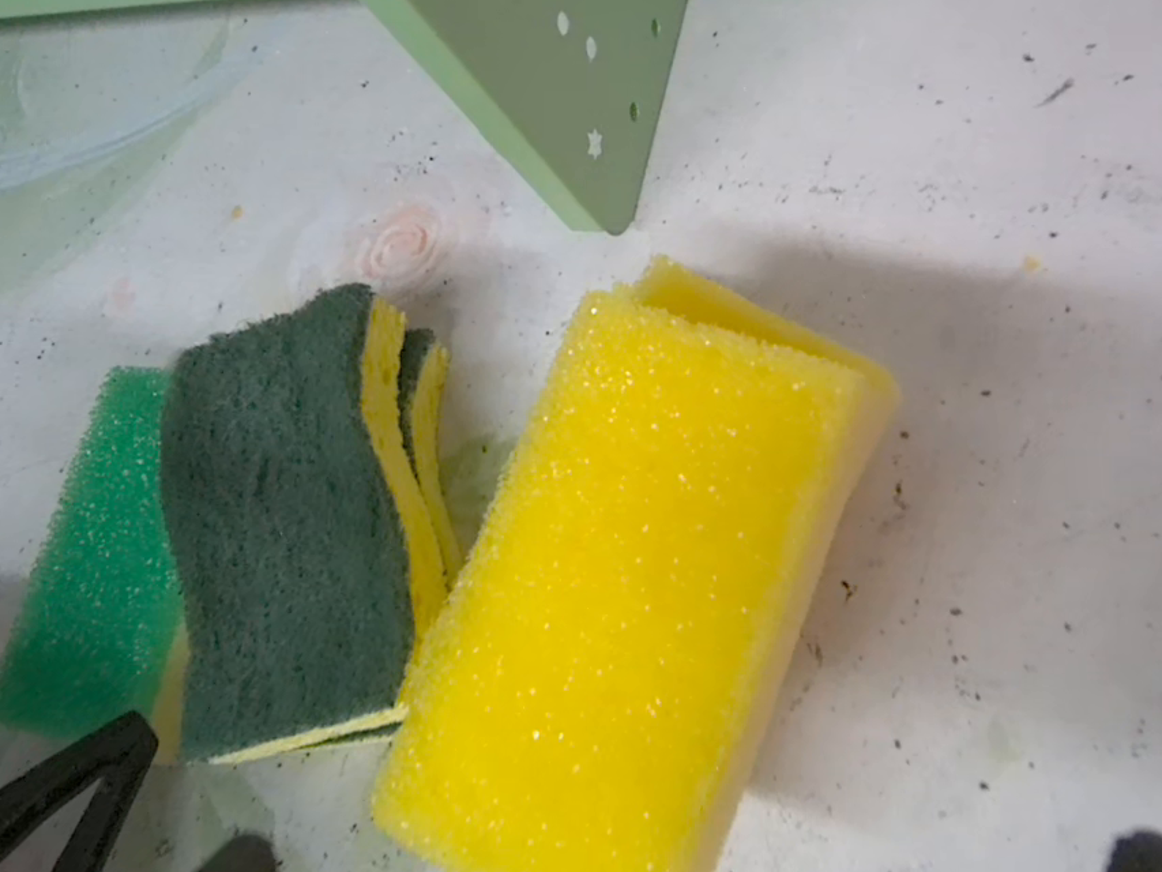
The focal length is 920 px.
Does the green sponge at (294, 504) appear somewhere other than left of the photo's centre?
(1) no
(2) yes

(1)

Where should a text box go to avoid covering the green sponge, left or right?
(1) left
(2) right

(2)

